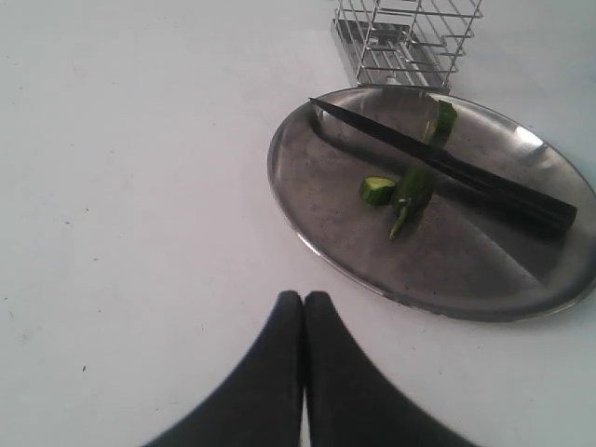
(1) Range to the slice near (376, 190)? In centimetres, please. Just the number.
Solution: 34.2
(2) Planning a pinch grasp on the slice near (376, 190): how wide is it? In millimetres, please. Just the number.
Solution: 25
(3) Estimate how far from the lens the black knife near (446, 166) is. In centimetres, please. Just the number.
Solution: 35.2
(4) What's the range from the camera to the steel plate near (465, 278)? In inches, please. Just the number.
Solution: 11.7
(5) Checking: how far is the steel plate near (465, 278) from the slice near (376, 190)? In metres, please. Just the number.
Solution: 0.088
